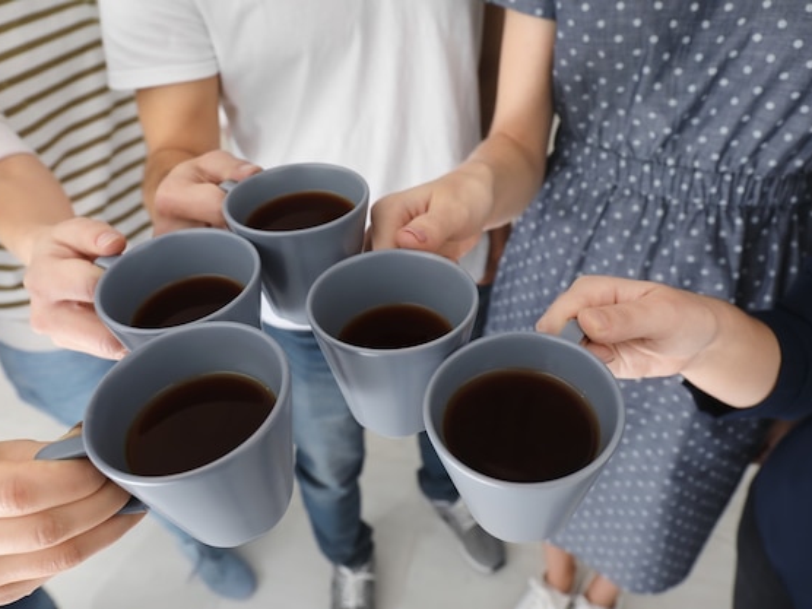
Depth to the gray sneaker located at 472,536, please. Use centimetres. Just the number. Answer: 156.5
